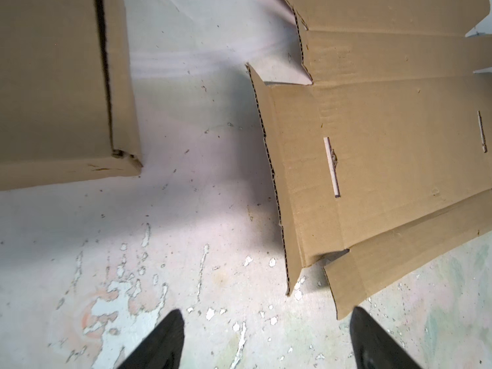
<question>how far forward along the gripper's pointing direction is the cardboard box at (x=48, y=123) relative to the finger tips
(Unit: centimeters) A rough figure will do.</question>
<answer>5</answer>
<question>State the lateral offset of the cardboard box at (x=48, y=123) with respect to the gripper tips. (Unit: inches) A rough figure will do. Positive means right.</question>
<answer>-4</answer>
